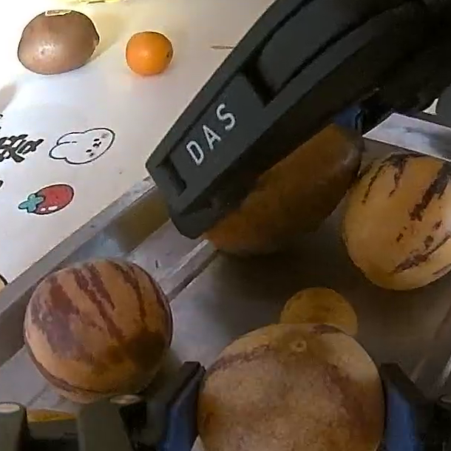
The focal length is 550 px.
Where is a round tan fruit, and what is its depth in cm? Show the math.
Location: (315, 306)
Endpoints: (286, 302), (356, 314)
Apparent size = sqrt((356 - 286)**2 + (314 - 302)**2) = 71 px
Real size ~ 2.5 cm
Depth = focal length * real size / apparent size = 550 * 2.5 / 71 = 19.4 cm
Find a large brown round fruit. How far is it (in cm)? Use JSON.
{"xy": [290, 403], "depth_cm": 12.2}
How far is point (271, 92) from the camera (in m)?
0.113
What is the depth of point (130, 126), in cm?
33.0
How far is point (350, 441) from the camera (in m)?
0.122
